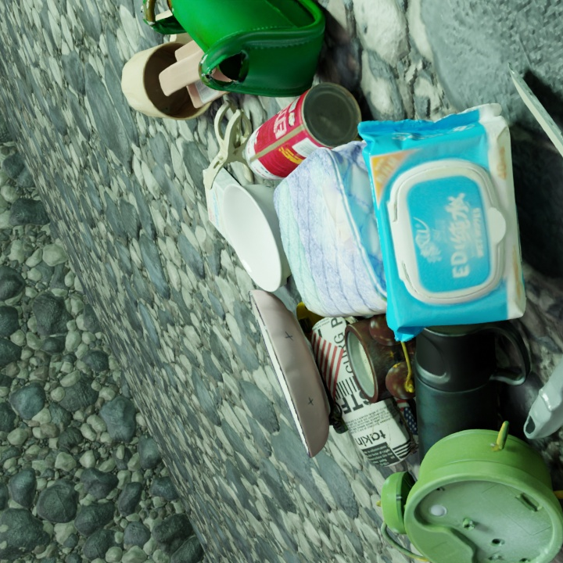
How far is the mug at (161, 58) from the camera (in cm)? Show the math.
Opposite edges: (171, 36), (192, 118)
True span: about 9.7 cm
Span in pixels = sqrt((192 - 171)^2 + (118 - 36)^2) = 85 px
Focal length: about 720 px
Distance = focal length * true span / span in pixels = 720 * 9.7 / 85 = 82.2 cm
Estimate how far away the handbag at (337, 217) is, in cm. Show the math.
Opposite edges: (319, 148), (346, 317)
True span: about 13.9 cm
Span in pixels = sqrt((346 - 319)^2 + (317 - 148)^2) = 171 px
Distance = focal length * true span / span in pixels = 720 * 13.9 / 171 = 58.5 cm
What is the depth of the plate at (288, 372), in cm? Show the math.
Opposite edges: (262, 290), (321, 450)
True span: about 18.6 cm
Span in pixels = sqrt((321 - 262)^2 + (450 - 290)^2) = 171 px
Distance = focal length * true span / span in pixels = 720 * 18.6 / 171 = 78.3 cm
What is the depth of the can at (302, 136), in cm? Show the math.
Opposite edges: (246, 161), (355, 100)
True span: about 10.8 cm
Span in pixels = sqrt((355 - 246)^2 + (161 - 100)^2) = 125 px
Distance = focal length * true span / span in pixels = 720 * 10.8 / 125 = 62.2 cm
